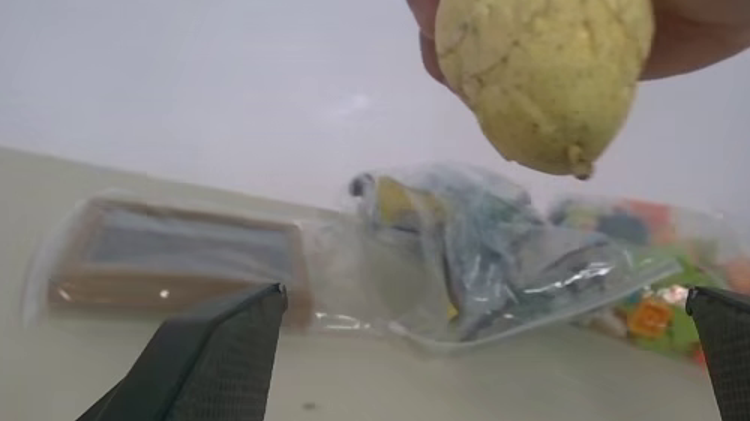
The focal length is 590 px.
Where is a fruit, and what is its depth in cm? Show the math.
Location: (542, 36)
Endpoints: (440, 1), (637, 82)
Size in the image = √((637 - 440)² + (82 - 1)²) = 213 px
Physical size ≈ 6.1 cm
Depth = focal length · physical size / size in the image = 590 · 6.1 / 213 = 16.9 cm
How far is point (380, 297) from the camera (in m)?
0.502
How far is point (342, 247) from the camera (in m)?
0.577
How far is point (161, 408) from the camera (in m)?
0.063
